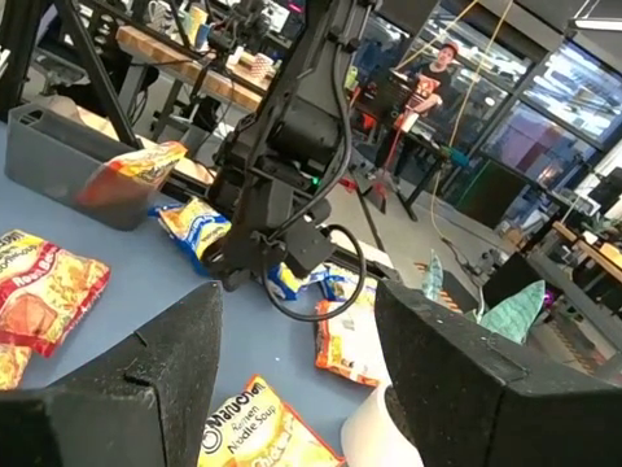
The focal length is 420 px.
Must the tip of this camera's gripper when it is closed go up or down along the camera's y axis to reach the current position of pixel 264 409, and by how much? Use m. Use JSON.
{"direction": "down", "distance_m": 0.138}

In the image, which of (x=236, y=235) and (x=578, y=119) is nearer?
(x=236, y=235)

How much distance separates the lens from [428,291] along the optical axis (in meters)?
0.421

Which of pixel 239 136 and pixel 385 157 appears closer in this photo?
pixel 239 136

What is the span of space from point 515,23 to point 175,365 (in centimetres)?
495.6

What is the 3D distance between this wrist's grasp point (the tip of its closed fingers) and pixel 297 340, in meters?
0.455

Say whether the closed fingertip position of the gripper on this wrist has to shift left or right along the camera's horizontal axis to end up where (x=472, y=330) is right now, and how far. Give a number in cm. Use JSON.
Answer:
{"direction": "right", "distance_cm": 3.0}

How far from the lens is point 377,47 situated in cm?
393.2

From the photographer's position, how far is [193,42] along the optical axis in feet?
5.374

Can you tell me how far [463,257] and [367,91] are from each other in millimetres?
1784

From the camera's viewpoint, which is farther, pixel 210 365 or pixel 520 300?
pixel 520 300

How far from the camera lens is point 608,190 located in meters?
3.703

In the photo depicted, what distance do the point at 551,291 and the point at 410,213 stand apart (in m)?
1.535

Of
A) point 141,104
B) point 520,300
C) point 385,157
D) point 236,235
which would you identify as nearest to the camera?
point 236,235

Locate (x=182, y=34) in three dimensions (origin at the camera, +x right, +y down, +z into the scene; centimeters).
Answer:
(-48.7, -75.1, 153.9)

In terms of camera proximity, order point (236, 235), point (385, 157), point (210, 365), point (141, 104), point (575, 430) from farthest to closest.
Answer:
point (385, 157) > point (141, 104) > point (236, 235) > point (210, 365) > point (575, 430)

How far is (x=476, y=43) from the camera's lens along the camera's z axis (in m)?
4.212

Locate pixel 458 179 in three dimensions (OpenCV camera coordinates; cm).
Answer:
(165.0, -61.2, 495.6)

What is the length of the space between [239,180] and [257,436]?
0.411 metres

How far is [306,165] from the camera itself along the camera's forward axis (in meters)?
0.397

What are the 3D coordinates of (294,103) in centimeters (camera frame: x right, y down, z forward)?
(-1.5, -11.6, 37.7)

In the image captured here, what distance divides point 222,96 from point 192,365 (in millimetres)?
1555

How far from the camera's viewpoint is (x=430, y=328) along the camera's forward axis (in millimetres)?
81

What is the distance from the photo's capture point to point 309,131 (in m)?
0.378

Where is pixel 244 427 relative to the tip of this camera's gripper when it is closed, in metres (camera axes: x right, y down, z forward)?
(-0.056, 0.145, 0.240)

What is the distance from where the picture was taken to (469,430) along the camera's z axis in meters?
0.071

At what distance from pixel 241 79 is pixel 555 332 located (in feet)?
10.764
